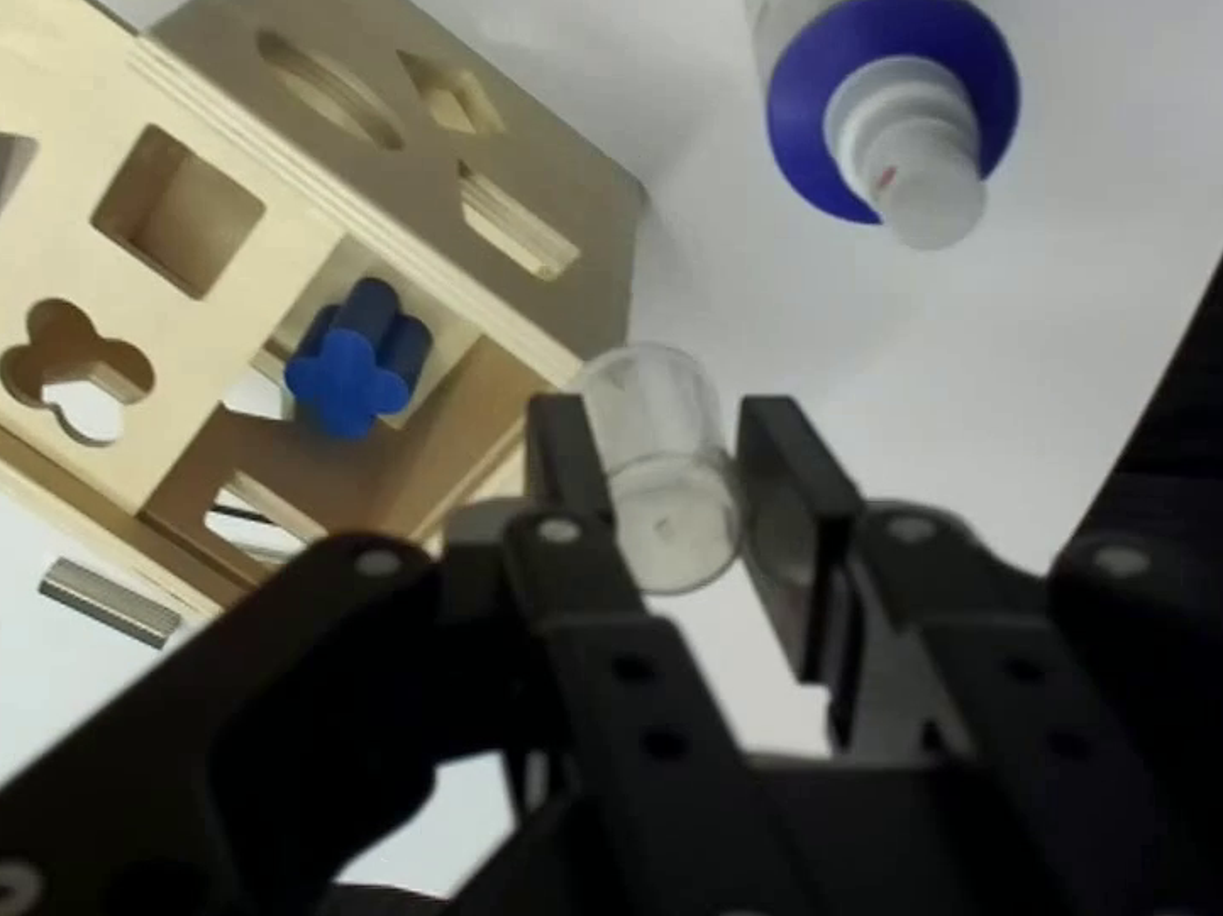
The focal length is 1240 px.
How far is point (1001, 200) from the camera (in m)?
0.405
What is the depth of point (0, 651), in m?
0.581
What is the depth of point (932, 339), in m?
0.432
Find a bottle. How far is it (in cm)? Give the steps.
Pixel: (885, 60)
Edges: (766, 90), (1006, 47)
Span in the image = sqrt((1006 - 766)**2 + (90 - 47)**2) = 244 px
Actual span ~ 4.9 cm
Distance = focal length * actual span / span in the image = 1240 * 4.9 / 244 = 24.9 cm
